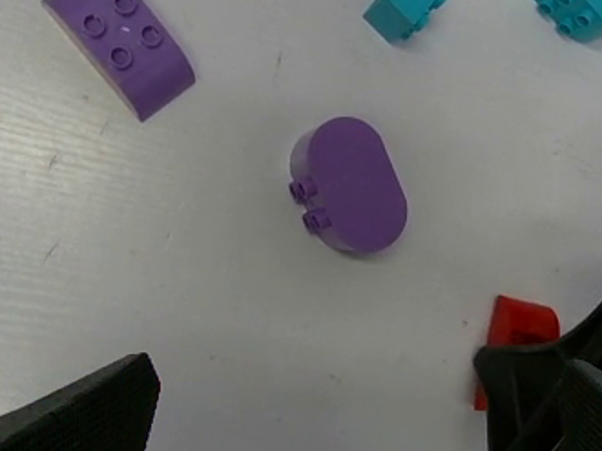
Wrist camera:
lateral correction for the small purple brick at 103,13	Left.
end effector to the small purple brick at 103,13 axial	19 centimeters.
